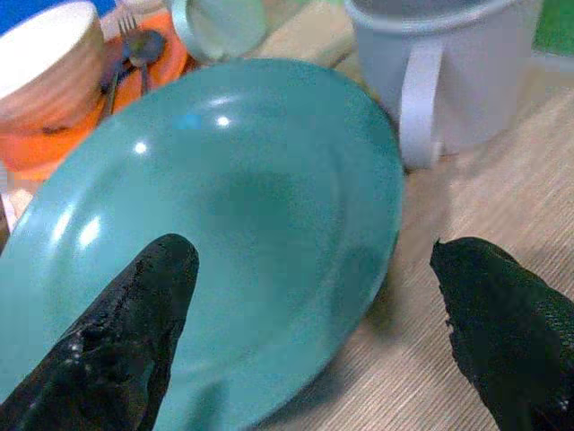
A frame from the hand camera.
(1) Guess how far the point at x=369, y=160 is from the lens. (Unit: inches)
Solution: Estimated at 6.6 inches.
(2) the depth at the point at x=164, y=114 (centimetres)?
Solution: About 24.0 centimetres.
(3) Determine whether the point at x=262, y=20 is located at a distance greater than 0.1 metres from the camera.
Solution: Yep.
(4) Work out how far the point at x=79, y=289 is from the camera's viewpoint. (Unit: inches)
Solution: Approximately 7.9 inches.
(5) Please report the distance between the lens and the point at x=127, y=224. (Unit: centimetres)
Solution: I'd estimate 21.8 centimetres.
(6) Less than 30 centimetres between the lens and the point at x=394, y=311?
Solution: Yep.
